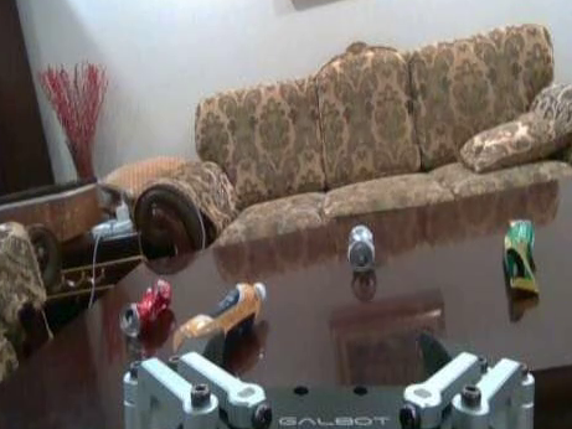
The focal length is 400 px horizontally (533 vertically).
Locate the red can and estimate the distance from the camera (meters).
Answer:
(150, 309), 0.879 meters

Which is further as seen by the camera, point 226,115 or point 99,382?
point 226,115

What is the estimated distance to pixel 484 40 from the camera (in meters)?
2.15

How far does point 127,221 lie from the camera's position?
2.05 meters

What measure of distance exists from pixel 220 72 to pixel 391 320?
2198 mm

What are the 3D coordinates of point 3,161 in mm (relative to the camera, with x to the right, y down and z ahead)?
(-1697, -238, 2464)

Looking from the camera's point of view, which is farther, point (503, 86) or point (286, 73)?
point (286, 73)

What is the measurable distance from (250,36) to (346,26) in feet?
2.01

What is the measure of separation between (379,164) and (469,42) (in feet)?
2.30

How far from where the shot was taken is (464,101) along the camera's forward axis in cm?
213.4

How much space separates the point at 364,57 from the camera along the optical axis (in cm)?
228.8

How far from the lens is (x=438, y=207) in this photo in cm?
124.1

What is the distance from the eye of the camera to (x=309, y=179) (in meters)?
2.28

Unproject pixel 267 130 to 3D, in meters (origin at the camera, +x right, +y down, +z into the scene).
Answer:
(-0.107, -0.362, 2.330)

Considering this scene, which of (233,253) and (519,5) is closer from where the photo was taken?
(233,253)

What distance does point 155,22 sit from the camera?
8.622 feet

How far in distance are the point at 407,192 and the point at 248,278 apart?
98.4 cm

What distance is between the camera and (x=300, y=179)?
2289 mm
